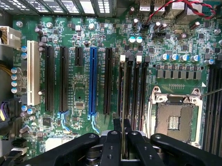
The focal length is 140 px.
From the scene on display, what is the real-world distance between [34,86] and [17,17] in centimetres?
9.9

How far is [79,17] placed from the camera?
7.32 inches

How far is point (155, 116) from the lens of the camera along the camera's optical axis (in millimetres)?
192

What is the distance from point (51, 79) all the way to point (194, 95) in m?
0.199

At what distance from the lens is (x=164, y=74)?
7.26 inches

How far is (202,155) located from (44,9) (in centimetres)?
21.7

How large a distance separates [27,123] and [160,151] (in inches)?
7.36

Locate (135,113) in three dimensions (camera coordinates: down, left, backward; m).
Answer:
(0.040, -0.035, -0.191)

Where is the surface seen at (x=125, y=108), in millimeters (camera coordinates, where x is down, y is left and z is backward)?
(33, -21, -191)

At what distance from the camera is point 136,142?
0.094 m

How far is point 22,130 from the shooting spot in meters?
0.187

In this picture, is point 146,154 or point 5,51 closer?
point 146,154

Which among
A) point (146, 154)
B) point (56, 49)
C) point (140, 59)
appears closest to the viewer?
point (146, 154)

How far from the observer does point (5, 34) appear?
0.534ft

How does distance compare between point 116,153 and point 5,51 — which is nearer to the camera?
point 116,153

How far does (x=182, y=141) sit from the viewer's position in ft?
0.633

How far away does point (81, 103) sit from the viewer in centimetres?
19.4
